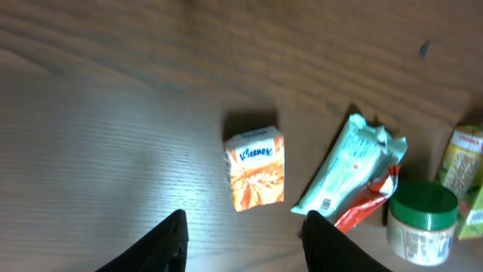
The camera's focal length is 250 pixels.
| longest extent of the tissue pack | 72 millimeters. |
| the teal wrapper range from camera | 261 millimeters. |
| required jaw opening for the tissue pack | 50 millimeters. |
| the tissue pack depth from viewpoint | 217 millimeters. |
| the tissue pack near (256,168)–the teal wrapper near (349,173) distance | 111 millimeters. |
